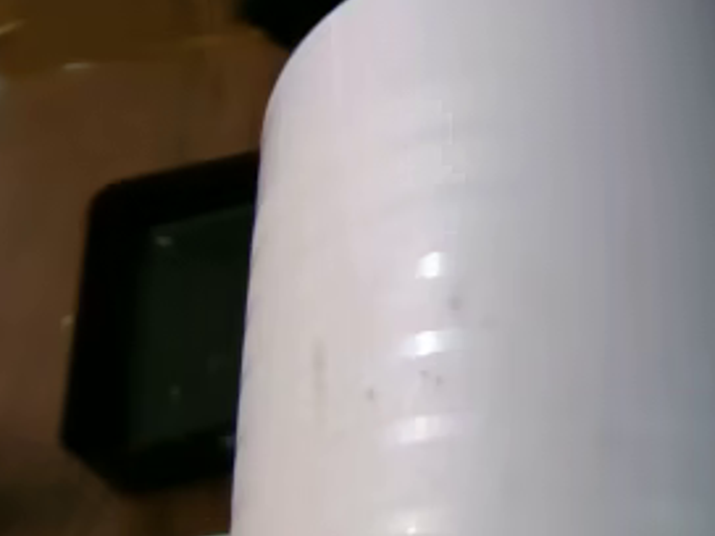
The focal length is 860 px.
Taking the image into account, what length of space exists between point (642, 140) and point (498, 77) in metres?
0.016

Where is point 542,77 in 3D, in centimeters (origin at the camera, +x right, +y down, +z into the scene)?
(1.9, -1.9, 8.4)

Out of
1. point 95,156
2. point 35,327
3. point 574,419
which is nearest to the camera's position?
point 574,419

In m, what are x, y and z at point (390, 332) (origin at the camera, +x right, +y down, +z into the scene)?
(0.003, 0.006, 0.079)

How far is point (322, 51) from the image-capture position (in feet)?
0.333

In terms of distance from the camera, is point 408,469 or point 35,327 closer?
point 408,469

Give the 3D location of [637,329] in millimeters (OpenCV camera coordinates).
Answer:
(25, 5, 74)

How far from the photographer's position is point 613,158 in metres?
0.080

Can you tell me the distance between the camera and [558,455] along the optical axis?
7.0 centimetres

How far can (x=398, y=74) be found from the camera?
9.1cm

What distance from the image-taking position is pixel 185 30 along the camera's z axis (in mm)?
944

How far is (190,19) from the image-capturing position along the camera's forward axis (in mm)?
938

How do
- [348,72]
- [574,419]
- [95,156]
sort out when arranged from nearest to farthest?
[574,419], [348,72], [95,156]

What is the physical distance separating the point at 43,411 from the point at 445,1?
53.5 cm

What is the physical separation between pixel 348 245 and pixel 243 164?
61.6 cm

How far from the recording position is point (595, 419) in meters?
0.071

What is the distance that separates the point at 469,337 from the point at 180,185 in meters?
0.637

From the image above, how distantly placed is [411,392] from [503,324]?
0.033ft

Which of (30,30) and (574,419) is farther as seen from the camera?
(30,30)

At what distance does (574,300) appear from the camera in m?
0.075

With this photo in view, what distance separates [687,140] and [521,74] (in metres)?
0.018

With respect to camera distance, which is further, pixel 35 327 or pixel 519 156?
pixel 35 327

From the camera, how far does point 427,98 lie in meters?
0.087
